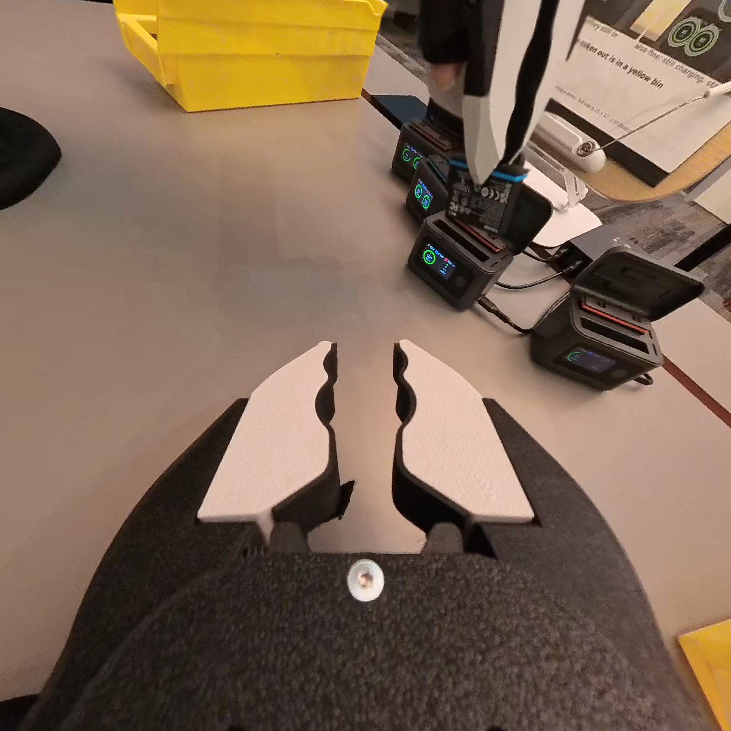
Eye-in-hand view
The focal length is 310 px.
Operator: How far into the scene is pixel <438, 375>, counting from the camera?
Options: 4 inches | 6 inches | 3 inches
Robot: 4 inches
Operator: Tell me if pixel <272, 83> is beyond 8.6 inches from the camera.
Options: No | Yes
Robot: Yes
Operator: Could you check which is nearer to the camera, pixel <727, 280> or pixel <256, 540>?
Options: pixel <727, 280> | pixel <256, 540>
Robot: pixel <256, 540>
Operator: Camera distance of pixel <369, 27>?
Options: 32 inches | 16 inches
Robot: 16 inches
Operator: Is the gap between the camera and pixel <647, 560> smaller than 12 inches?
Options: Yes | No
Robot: Yes
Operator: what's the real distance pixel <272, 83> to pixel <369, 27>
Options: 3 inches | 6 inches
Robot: 6 inches
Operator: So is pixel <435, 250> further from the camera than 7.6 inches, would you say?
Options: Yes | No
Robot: Yes
